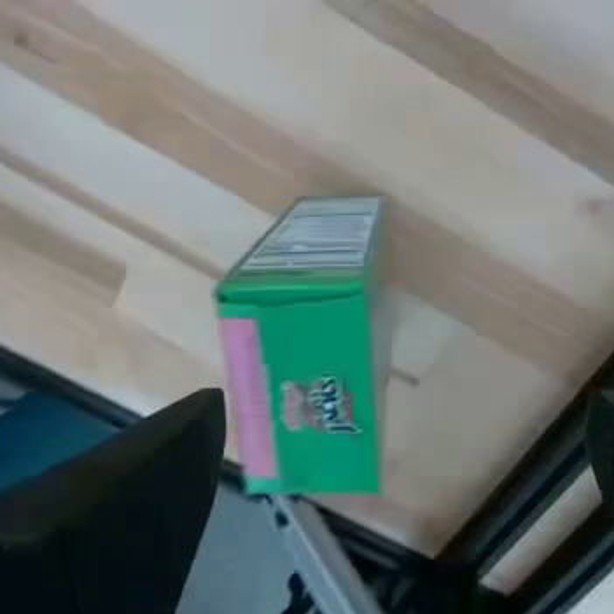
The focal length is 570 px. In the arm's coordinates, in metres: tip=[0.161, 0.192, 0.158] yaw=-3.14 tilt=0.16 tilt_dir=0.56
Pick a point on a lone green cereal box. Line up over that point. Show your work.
Lone green cereal box: at (307, 350)
Where the gripper would land: (430, 202)
Error right in the picture: about -0.030 m
Error up in the picture: about -0.013 m
Picture right, in the arm's axes = (cos(yaw), sin(yaw)) = (cos(-3.14), sin(-3.14)) = (-1.000, -0.002)
Picture up, in the arm's axes = (-sin(yaw), cos(yaw)) = (0.002, -1.000)
Move = error right * picture right + error up * picture up = -0.030 * (-1.000, -0.002) + (-0.013) * (0.002, -1.000) = (0.030, 0.013) m
New position = tip + move = (0.161, 0.192) + (0.030, 0.013) = (0.191, 0.205) m
Distance to move = sqrt(0.030^2 + 0.013^2) = 0.033 m
Lined up already (within 0.02 m)? 0.033 >= 0.02, so no
